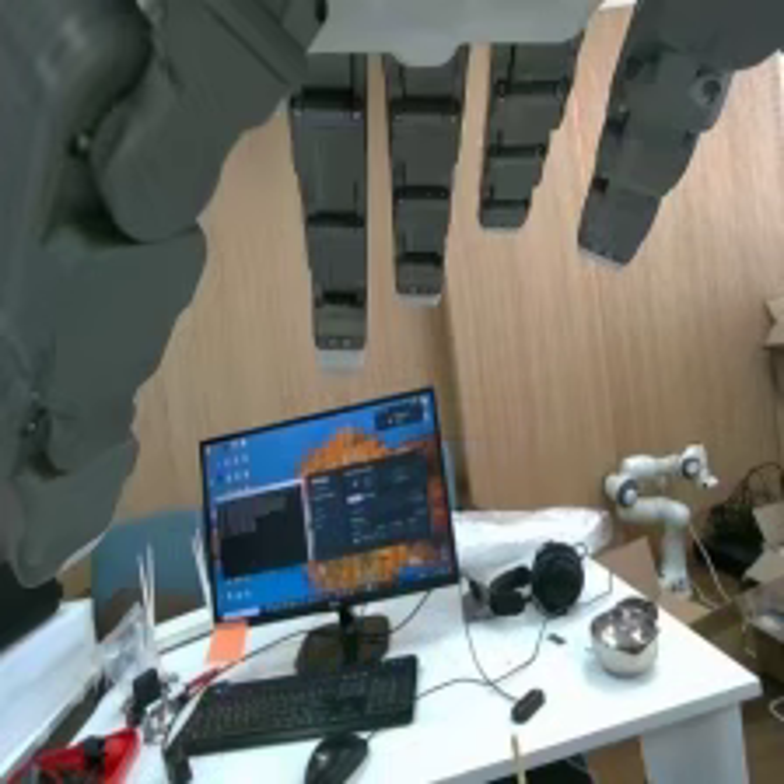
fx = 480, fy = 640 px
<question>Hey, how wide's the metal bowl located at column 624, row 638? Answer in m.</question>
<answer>0.099 m</answer>
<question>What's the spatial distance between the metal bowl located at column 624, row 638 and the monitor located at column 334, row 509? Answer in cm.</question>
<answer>58.9 cm</answer>
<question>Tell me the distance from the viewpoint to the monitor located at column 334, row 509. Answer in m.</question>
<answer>1.052 m</answer>
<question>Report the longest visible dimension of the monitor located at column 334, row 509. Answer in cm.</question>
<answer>54.2 cm</answer>
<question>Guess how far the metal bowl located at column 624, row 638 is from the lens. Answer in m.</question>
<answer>0.792 m</answer>
